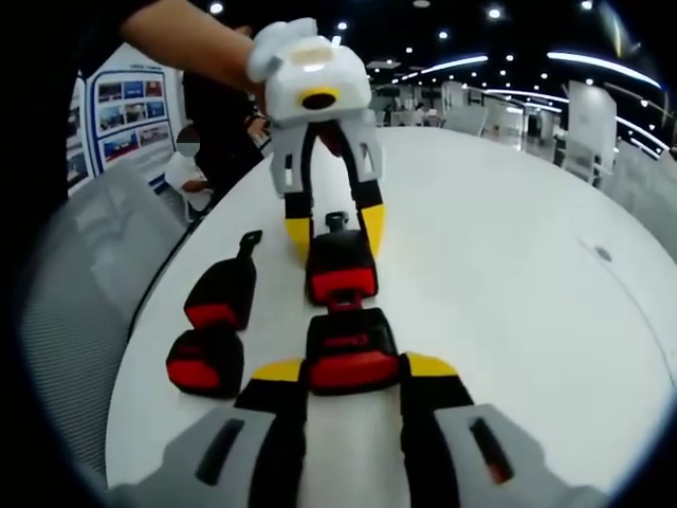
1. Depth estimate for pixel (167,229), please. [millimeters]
Maybe 275mm.
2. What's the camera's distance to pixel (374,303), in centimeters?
Approximately 16.5cm.
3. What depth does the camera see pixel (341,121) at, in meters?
0.160m from the camera.
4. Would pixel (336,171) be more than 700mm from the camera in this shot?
No.
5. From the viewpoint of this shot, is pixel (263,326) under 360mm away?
Yes.
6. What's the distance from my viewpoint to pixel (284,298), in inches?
It's roughly 7.0in from the lens.
